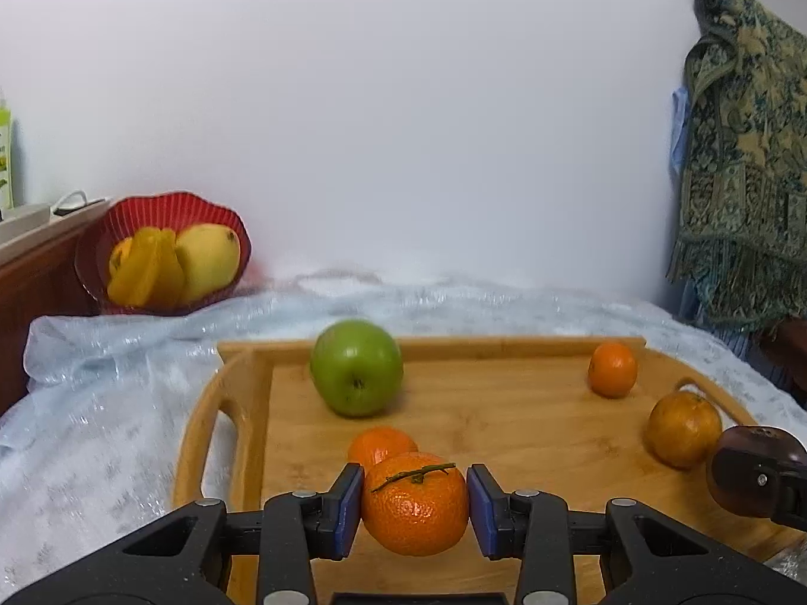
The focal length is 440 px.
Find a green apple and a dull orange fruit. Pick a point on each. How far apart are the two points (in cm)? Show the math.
Green apple: at (357, 368), depth ≈ 25.6 cm
Dull orange fruit: at (683, 429), depth ≈ 23.8 cm
Difference across the image ≈ 20.4 cm
Depth difference = 25.6 - 23.8 = 1.8 cm
Total distance = √(difference across the image² + depth difference²) = √(20.4² + 1.8²) = 20.5 cm
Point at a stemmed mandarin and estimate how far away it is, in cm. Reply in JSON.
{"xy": [415, 515], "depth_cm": 12.6}
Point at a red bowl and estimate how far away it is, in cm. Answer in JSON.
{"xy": [124, 219], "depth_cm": 44.9}
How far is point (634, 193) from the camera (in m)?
0.655
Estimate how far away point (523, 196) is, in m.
0.633
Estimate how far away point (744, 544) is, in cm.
19.6
